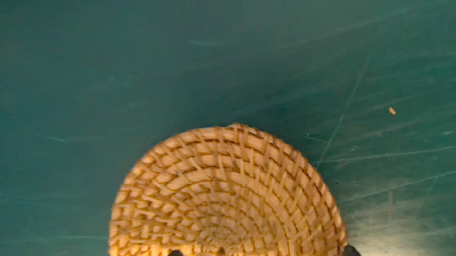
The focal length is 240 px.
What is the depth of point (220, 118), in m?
0.103
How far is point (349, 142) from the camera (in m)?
0.098
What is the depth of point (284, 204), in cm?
8.7
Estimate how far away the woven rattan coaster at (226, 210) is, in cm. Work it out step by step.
Physical size ≈ 8.7 cm
Edges: (111, 218), (341, 218)
Apparent size = 341 - 111 = 230 px
Depth = focal length × physical size / apparent size = 240 × 8.7 / 230 = 9.1 cm
